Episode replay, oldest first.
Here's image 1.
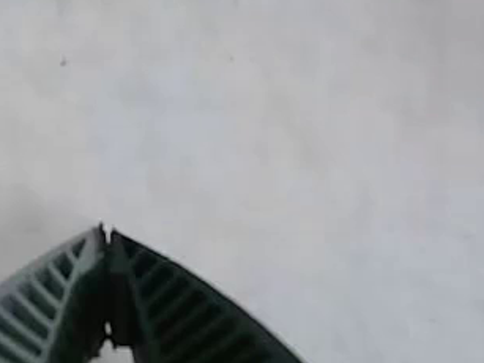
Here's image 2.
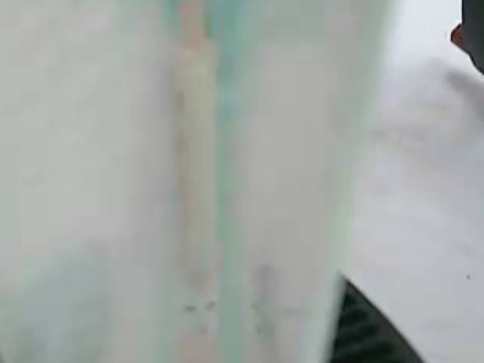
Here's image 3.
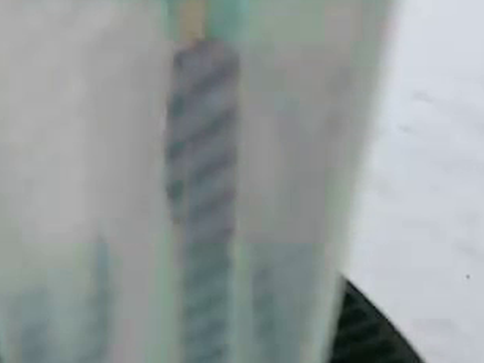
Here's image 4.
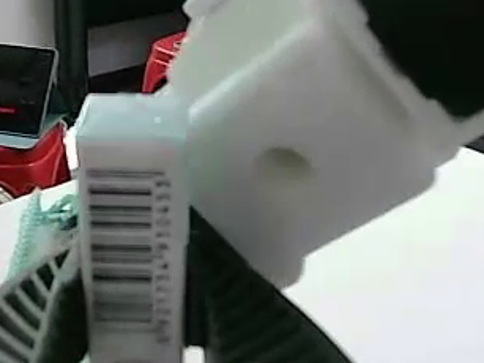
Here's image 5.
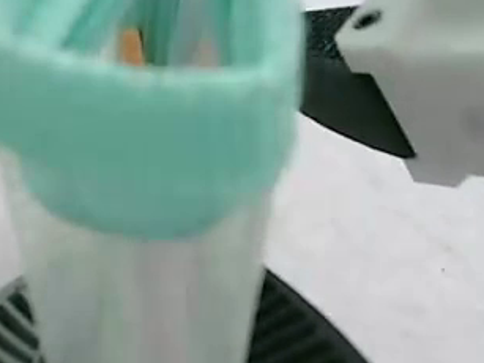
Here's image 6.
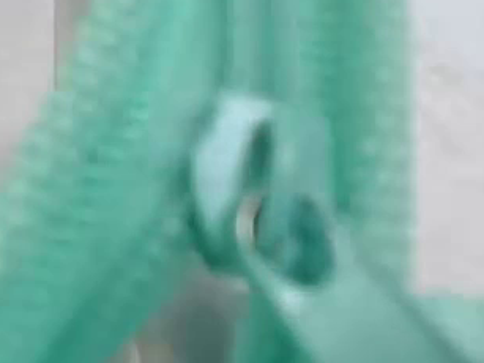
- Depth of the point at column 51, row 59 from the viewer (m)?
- 0.258 metres
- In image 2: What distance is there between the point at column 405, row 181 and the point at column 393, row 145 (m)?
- 0.023 metres
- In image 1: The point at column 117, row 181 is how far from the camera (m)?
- 0.146 metres
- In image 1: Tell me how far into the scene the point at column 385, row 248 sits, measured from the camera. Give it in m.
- 0.146 metres
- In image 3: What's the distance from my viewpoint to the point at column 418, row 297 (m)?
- 0.266 metres
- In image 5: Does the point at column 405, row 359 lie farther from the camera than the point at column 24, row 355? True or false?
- true
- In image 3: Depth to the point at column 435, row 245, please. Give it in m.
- 0.283 metres
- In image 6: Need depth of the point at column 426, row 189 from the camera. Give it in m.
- 0.239 metres
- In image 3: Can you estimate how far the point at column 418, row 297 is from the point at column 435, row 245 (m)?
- 0.026 metres
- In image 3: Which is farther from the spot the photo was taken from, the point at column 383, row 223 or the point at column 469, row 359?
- the point at column 383, row 223
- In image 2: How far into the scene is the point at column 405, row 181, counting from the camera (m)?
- 0.305 metres
